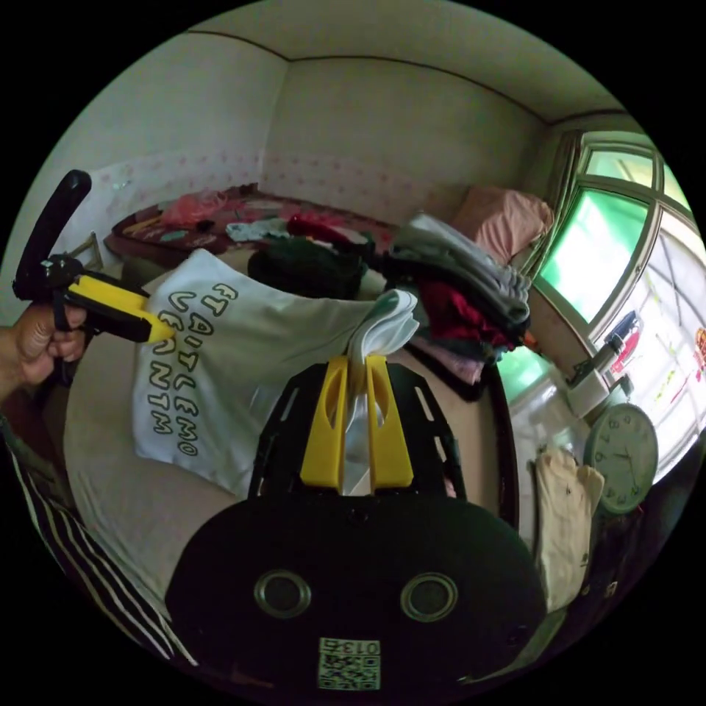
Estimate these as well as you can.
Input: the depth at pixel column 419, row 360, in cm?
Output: 46.2
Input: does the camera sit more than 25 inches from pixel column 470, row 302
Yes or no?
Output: no
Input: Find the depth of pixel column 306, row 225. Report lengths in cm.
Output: 87.8
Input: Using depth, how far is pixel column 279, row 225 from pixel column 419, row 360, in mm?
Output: 1054
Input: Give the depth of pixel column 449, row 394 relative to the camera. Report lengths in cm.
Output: 41.9
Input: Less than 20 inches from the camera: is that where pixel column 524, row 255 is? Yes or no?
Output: no
